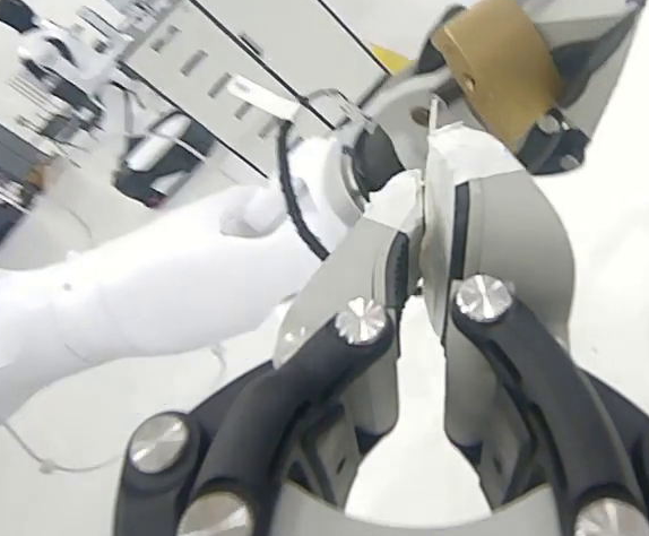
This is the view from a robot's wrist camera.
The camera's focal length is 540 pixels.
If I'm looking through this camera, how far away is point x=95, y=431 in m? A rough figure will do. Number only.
2.6
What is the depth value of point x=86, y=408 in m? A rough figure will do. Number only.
2.8
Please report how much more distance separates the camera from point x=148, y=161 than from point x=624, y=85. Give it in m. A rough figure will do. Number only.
3.4
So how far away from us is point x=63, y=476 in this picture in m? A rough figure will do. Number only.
2.6
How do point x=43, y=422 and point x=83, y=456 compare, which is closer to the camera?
point x=83, y=456
